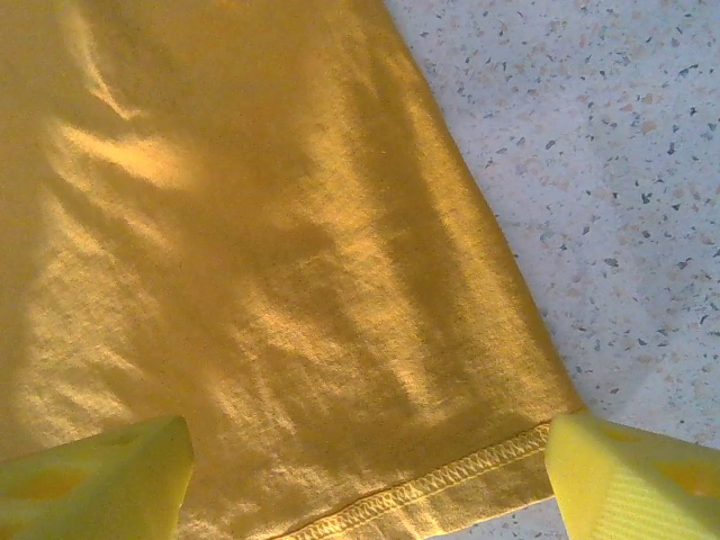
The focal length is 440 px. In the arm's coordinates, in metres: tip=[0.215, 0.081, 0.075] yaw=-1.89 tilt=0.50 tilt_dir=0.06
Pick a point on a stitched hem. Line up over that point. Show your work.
Stitched hem: pixel (529, 443)
Going straight down, the gripper lands at: (403, 373)
Gap right in the image ~ 0.042 m
Gap up in the image ~ -0.023 m
Image right, in the arm's axes = (cos(yaw), sin(yaw)) = (cos(-1.89), sin(-1.89)) = (-0.314, -0.949)
Image up, in the arm's axes = (-sin(yaw), cos(yaw)) = (0.949, -0.314)
Move = gap right * image right + gap up * image up = 0.042 * (-0.314, -0.949) + (-0.023) * (0.949, -0.314) = (-0.035, -0.033) m
Goal = tip + move = (0.215, 0.081) + (-0.035, -0.033) = (0.180, 0.048) m
Distance to move = sqrt((-0.035)**2 + (-0.033)**2) = 0.048 m
Lined up before the move (within 0.02 m)? 0.048 >= 0.02, so no
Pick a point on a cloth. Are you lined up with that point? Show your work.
Cloth: pixel (255, 250)
Going straight down, the gripper lands at: (403, 373)
Gap right in the image ~ -0.054 m
Gap up in the image ~ 0.044 m
Image right, in the arm's axes = (cos(yaw), sin(yaw)) = (cos(-1.89), sin(-1.89)) = (-0.314, -0.949)
Image up, in the arm's axes = (-sin(yaw), cos(yaw)) = (0.949, -0.314)
Move = gap right * image right + gap up * image up = -0.054 * (-0.314, -0.949) + 0.044 * (0.949, -0.314) = (0.059, 0.037) m
Goal = tip + move = (0.215, 0.081) + (0.059, 0.037) = (0.274, 0.118) m
Distance to move = sqrt(0.059**2 + 0.037**2) = 0.070 m
Lined up (within 0.02 m)? 0.070 >= 0.02, so no
